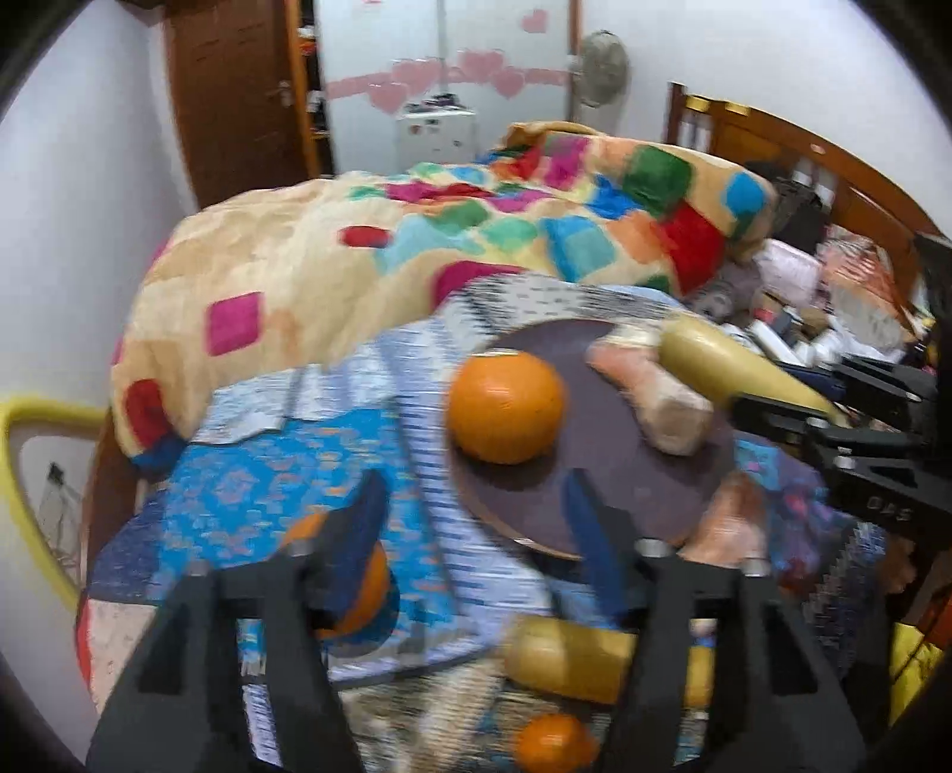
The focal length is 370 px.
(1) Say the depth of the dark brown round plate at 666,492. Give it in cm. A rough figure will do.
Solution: 19
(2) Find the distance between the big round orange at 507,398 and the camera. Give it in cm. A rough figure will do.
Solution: 18
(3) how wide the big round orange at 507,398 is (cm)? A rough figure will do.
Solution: 6
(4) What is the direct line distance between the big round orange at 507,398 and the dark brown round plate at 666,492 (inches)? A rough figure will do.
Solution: 4
